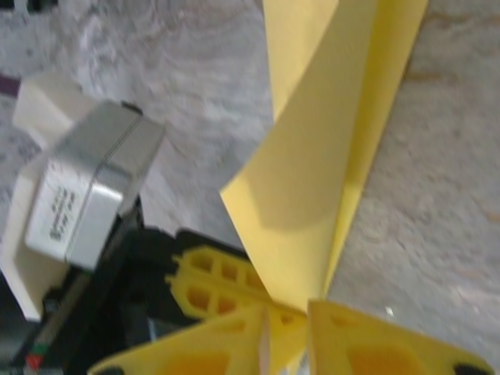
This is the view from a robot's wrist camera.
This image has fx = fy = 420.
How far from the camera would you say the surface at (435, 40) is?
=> The camera is 112 mm from the surface at (435, 40).
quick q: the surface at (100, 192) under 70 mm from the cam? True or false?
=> False.
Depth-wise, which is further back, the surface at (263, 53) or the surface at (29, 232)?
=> The surface at (263, 53) lies farther out.
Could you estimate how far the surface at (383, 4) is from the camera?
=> 122 mm from the camera.
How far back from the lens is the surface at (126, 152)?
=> Depth: 127 mm.
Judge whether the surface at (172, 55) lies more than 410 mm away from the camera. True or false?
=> False.
